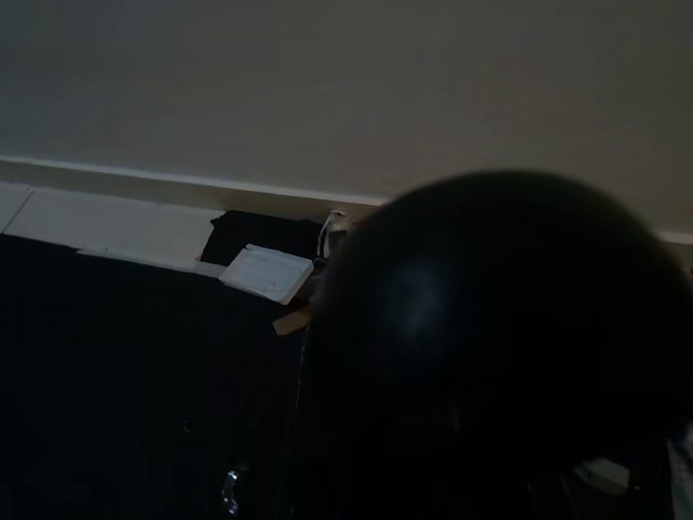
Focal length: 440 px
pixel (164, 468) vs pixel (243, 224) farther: pixel (243, 224)
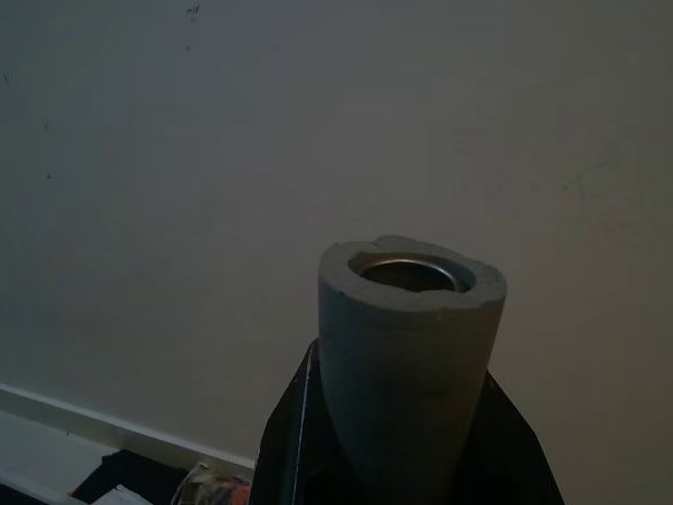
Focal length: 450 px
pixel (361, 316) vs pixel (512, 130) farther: pixel (512, 130)
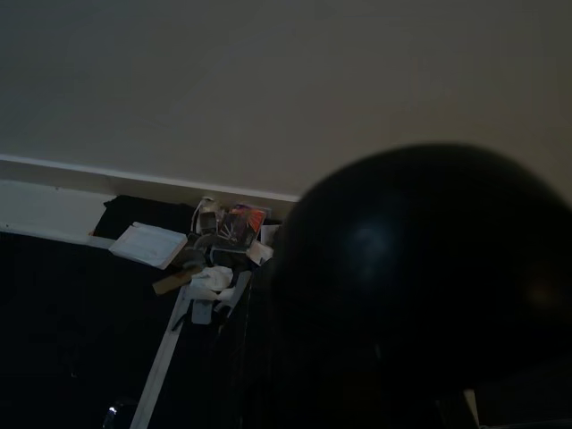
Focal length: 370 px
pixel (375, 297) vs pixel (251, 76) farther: pixel (251, 76)
